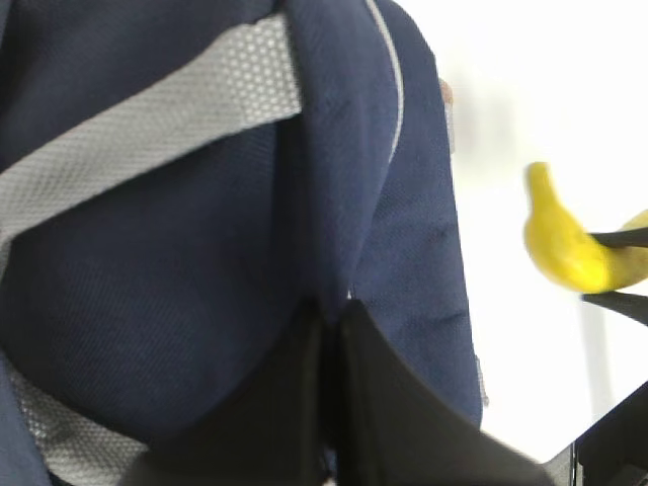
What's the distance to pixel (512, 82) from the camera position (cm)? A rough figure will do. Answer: Around 49 cm.
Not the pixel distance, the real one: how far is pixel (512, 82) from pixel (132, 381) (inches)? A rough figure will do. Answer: Around 18 in.
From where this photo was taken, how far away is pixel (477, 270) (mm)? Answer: Around 477 mm.
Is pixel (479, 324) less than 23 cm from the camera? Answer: No.
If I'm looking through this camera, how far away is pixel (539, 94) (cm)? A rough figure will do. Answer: Around 51 cm.
